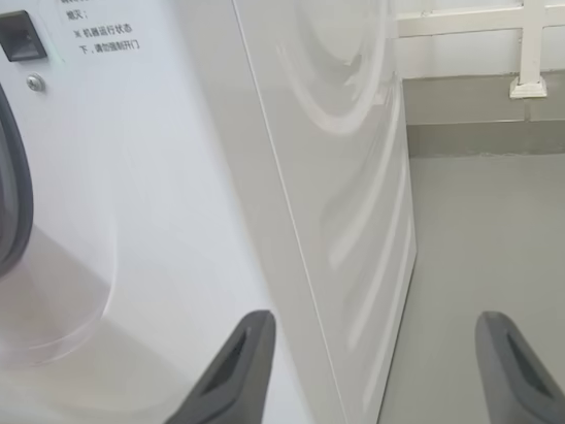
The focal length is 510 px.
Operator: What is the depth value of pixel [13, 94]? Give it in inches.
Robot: 11.1
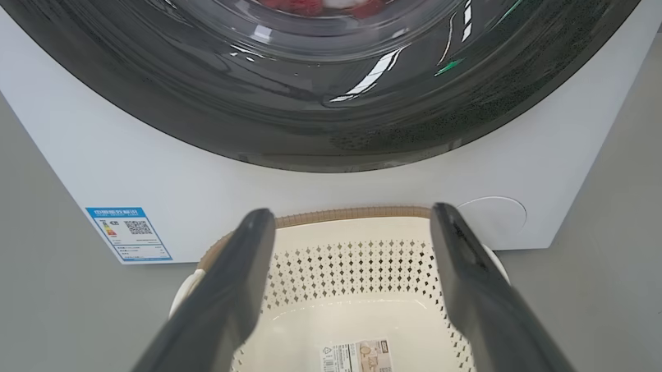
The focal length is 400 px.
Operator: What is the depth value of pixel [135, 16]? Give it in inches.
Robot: 11.7
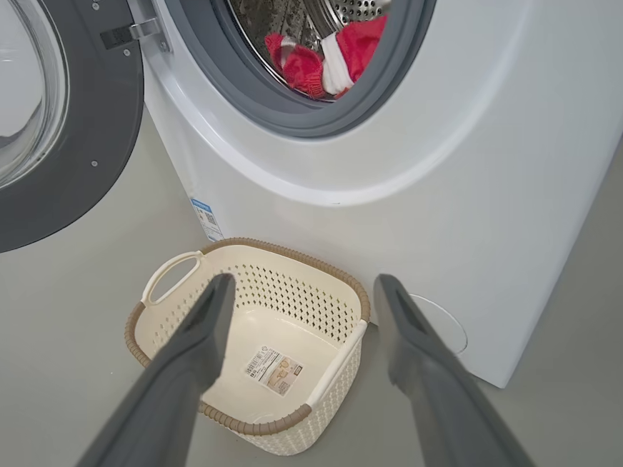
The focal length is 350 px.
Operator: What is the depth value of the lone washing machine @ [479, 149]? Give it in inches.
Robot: 10.2
